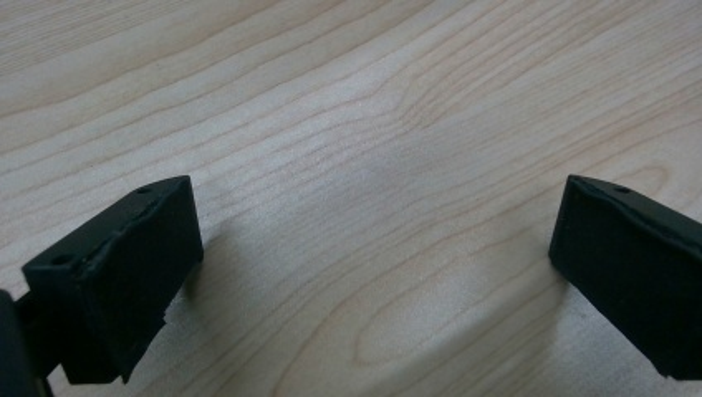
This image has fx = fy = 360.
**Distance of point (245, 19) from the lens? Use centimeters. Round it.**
It's about 13 centimeters away.

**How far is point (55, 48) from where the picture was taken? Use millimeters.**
Roughly 123 millimeters.

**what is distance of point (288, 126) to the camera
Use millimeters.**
113 millimeters, roughly.

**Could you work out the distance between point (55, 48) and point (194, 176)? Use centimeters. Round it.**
Around 7 centimeters, point to point.

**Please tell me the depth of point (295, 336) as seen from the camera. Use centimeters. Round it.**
Roughly 9 centimeters from the viewpoint.

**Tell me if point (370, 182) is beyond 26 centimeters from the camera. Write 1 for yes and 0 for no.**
0

